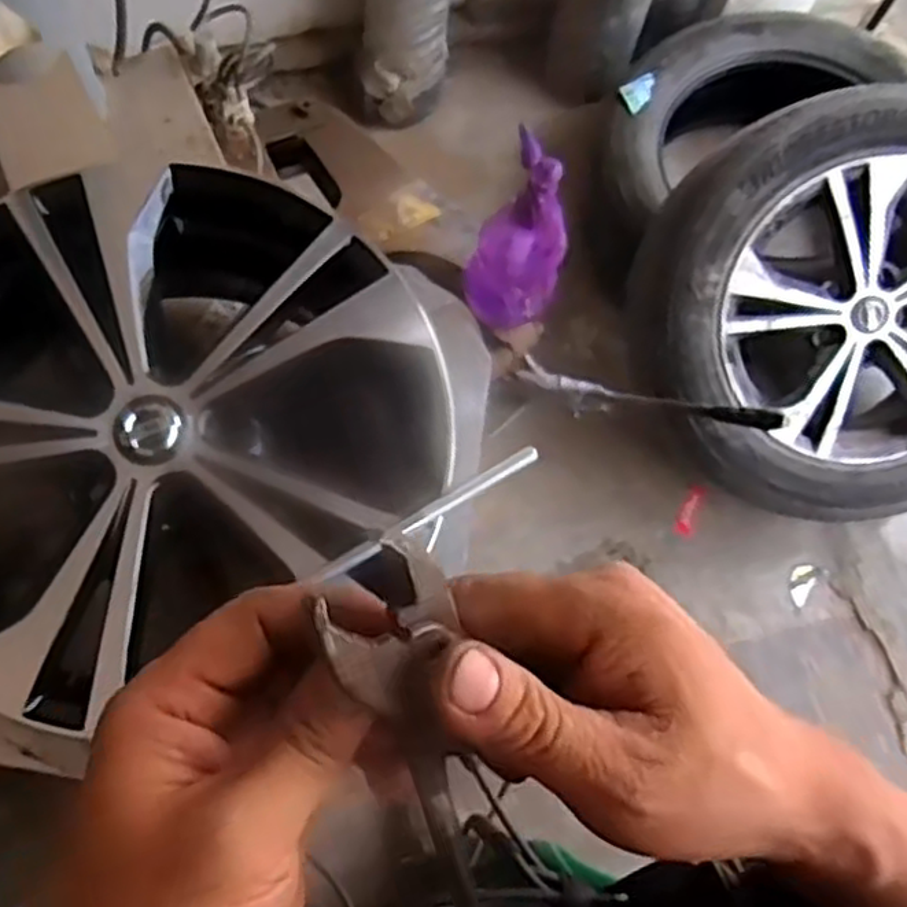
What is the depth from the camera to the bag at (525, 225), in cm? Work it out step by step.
Edges: (557, 158), (488, 330)
True span parallel to the image plane: about 23.9 cm
Span in the image = sqrt((557 - 488)^2 + (330 - 158)^2) = 185 px
Focal length: about 860 px
Depth = focal length * true span / span in the image = 860 * 23.9 / 185 = 111.1 cm
